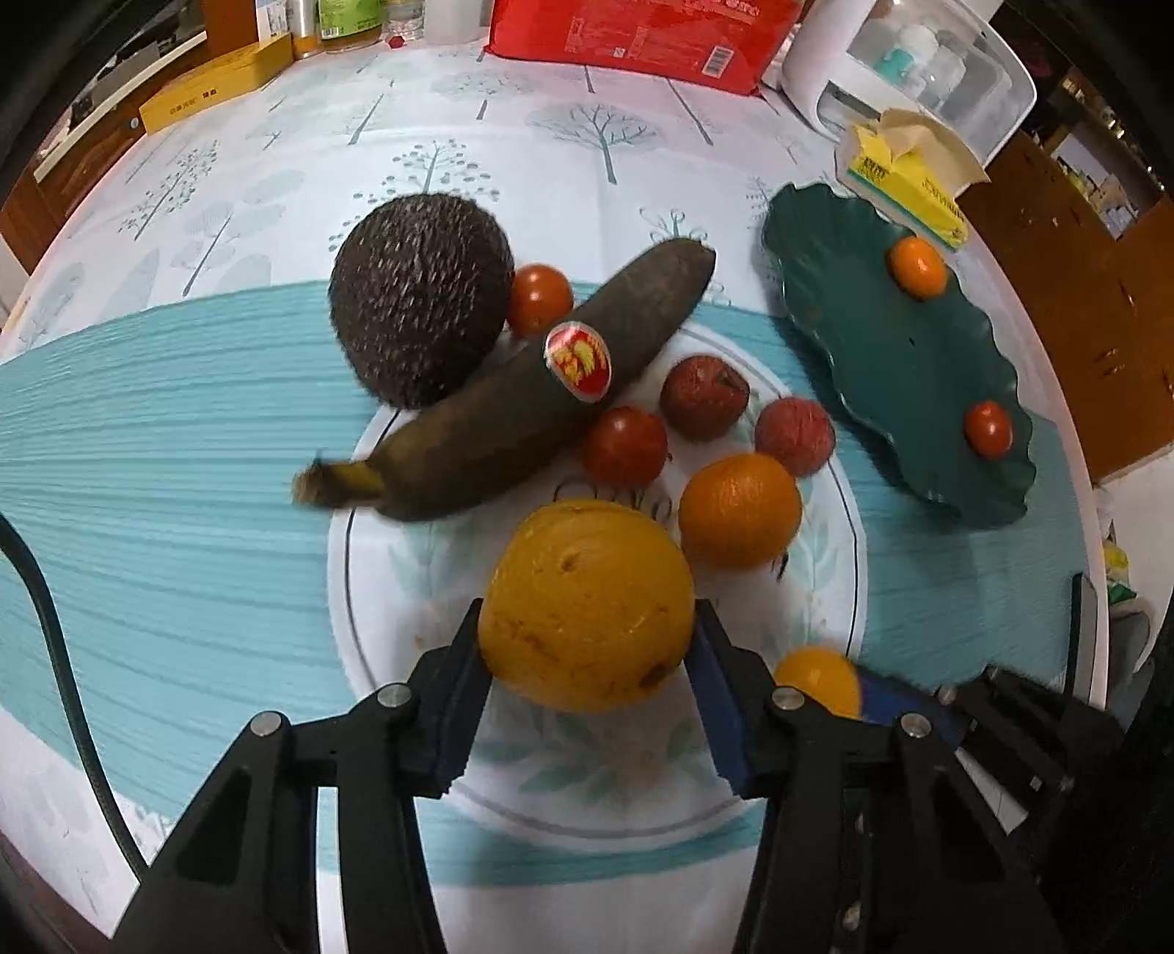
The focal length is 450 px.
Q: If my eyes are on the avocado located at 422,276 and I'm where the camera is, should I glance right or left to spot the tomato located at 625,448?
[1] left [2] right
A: [2] right
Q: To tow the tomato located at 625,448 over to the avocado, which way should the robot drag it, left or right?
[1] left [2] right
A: [1] left
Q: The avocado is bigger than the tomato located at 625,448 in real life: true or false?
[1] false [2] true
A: [2] true
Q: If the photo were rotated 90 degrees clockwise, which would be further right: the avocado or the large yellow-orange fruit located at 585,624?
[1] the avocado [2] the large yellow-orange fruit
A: [1] the avocado
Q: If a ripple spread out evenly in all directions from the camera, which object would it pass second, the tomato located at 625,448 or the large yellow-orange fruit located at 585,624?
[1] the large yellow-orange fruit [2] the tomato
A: [2] the tomato
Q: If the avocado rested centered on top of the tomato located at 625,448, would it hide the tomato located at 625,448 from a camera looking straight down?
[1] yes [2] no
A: [1] yes
